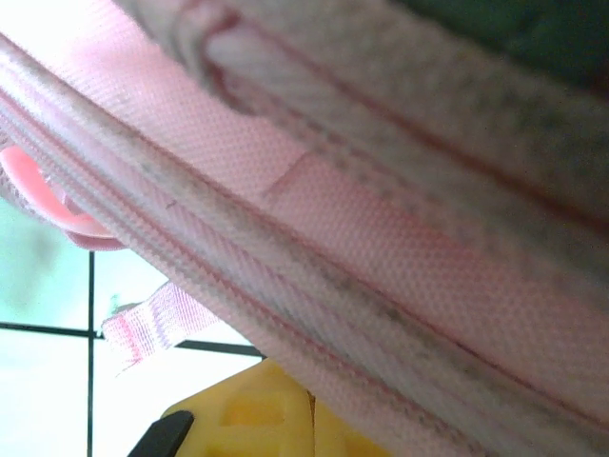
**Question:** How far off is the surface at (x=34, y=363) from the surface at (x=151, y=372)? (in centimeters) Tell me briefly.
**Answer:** Approximately 8.6 cm.

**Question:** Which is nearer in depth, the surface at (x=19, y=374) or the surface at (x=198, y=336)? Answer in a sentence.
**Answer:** The closer one is the surface at (x=198, y=336).

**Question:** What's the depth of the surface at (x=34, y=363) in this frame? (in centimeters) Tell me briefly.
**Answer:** 20.0 cm.

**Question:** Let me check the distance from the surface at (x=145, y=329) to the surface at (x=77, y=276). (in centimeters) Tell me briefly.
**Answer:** Around 5.5 cm, point to point.

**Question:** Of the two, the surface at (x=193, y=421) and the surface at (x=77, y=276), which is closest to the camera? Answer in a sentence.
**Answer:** The surface at (x=193, y=421) is nearer the lens.

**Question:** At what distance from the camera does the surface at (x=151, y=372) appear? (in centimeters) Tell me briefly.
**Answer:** Roughly 16.4 cm.

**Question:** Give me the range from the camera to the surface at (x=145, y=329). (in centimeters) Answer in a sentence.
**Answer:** The camera is 16.4 cm from the surface at (x=145, y=329).

